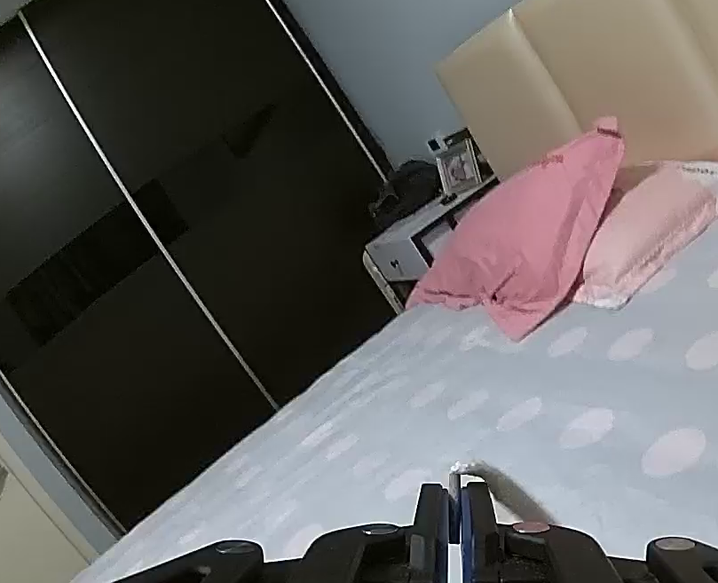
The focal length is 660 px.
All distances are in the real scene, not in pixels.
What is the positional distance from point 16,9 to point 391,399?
2282mm

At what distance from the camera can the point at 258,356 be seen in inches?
101.18

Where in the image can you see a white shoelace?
(501, 492)

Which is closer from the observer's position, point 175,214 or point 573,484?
point 573,484

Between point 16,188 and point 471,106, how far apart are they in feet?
5.68

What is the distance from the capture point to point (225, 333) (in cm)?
254.4

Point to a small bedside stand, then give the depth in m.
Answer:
[412, 247], 1.996 m

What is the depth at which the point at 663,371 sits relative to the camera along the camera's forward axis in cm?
75.0

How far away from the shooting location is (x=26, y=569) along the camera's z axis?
7.358 feet

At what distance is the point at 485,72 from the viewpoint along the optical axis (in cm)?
169.4

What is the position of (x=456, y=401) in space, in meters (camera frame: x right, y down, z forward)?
(0.157, 0.179, 1.069)

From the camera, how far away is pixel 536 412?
86.9cm

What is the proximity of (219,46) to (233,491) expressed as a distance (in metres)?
1.90

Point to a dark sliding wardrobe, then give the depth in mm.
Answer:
[119, 211], 2451 mm

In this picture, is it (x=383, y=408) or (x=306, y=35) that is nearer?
(x=383, y=408)

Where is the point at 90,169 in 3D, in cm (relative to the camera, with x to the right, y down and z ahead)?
(-105.3, -48.3, 242.3)

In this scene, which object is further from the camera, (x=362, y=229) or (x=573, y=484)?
(x=362, y=229)

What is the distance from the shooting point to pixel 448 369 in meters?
1.22

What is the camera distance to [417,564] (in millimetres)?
102

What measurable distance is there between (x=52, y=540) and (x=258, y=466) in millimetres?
1466
